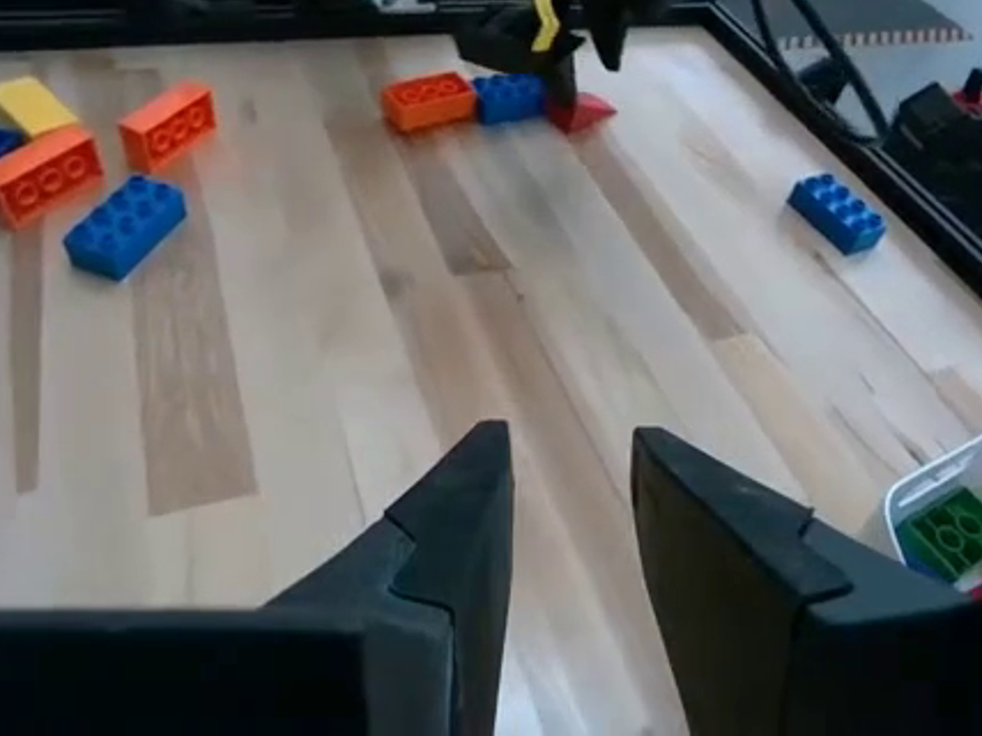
Which direction should a lid resting on the orange block at (x=169, y=125) be shifted in the image to cover the green block at (x=957, y=532) instead, right or left?
Right.

Suppose the green block at (x=957, y=532) gets nudged to the left in the picture; would it end up more centred?
Yes.

